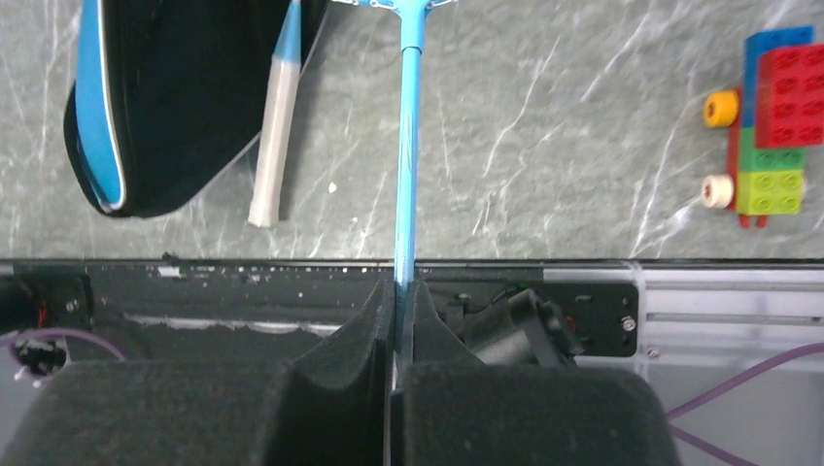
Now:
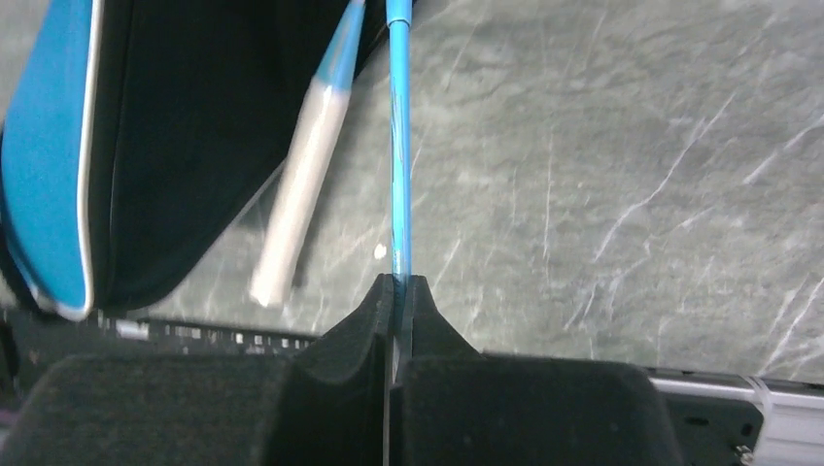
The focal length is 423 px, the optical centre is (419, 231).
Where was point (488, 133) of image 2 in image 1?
[395, 90]
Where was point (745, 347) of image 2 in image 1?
[615, 233]
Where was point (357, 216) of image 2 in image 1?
[314, 164]
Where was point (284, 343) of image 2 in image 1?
[272, 270]
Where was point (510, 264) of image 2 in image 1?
[424, 186]
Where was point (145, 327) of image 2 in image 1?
[177, 268]
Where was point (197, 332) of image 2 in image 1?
[212, 268]
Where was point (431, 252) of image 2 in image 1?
[368, 184]
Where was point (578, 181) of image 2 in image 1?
[462, 116]
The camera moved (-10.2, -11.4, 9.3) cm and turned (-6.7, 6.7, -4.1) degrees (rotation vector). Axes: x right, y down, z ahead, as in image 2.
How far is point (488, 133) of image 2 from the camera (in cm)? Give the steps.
In image 1: (395, 90)
Lens distortion: small
With the camera's turn undone = (395, 90) rotated by (6.7, -6.7, 4.1) degrees = (355, 27)
Parallax in x = 355 − 488 = -133 px
Pixels from centre = 355 − 419 = -64 px
Depth = (focal length × move right − pixels from centre × move ahead) ÷ parallax = (423 × (-10.2) − (-64) × 9.3) ÷ (-133) = (-4314.6 − (-595.2)) ÷ (-133) = -3719.4 ÷ (-133) = 28.0 cm
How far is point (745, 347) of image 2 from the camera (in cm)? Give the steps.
In image 1: (615, 233)
Lens distortion: small
With the camera's turn undone = (615, 233) rotated by (6.7, -6.7, 4.1) degrees = (560, 196)
Parallax in x = 560 − 745 = -185 px
Pixels from centre = 560 − 419 = 141 px
Depth = (focal length × move right − pixels from centre × move ahead) ÷ parallax = (423 × (-10.2) − 141 × 9.3) ÷ (-185) = (-4314.6 − 1311.3) ÷ (-185) = -5625.9 ÷ (-185) = 30.4 cm
